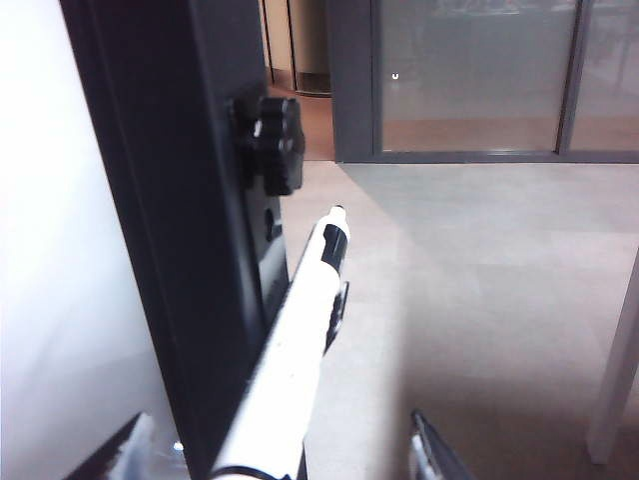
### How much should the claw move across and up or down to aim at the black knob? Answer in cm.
Left: 0.2 centimeters, up: 5.0 centimeters.

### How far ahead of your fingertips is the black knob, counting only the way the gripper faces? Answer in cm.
3.1 centimeters.

